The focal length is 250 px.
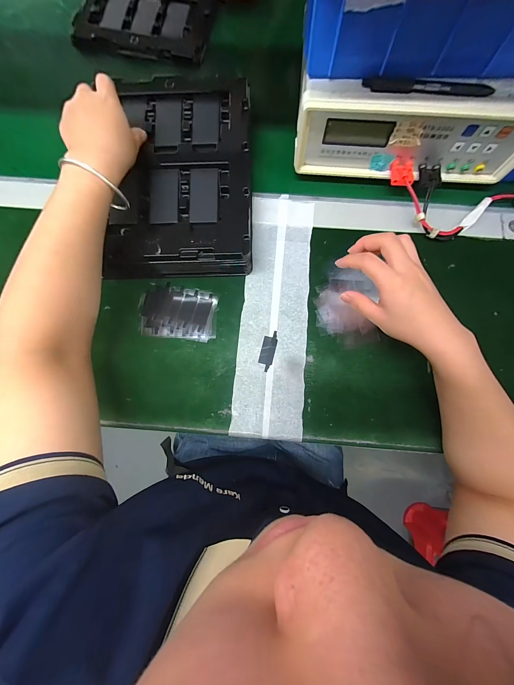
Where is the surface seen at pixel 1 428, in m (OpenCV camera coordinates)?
(-0.205, 0.070, 0.202)

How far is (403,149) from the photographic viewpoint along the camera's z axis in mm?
330

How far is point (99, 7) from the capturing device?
44.3cm

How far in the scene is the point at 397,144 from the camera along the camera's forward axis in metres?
0.324

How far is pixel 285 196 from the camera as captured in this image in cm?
38.3

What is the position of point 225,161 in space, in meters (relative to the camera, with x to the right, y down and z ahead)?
(-0.041, -0.235, 0.337)

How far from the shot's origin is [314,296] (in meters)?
0.348

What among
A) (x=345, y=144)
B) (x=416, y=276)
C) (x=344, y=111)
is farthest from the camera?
(x=345, y=144)

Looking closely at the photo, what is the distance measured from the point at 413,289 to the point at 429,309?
0.024 meters

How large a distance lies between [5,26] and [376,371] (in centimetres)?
80.6

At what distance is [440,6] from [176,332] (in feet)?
1.347

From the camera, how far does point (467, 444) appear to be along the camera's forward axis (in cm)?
25.5

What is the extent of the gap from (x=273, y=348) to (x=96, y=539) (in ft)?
0.817

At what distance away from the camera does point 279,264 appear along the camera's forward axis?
1.180 ft

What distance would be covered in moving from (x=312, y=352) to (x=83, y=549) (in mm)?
282

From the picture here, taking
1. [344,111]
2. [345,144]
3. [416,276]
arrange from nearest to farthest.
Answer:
1. [416,276]
2. [344,111]
3. [345,144]

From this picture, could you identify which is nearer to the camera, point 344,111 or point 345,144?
point 344,111

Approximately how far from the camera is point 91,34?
0.437 metres

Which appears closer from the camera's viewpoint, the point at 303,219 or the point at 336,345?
the point at 336,345

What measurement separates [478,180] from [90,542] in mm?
589

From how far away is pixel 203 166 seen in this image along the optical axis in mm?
340

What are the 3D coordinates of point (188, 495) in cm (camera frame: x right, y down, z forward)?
(-6.5, 14.7, 23.3)

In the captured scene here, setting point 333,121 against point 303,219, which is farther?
point 303,219
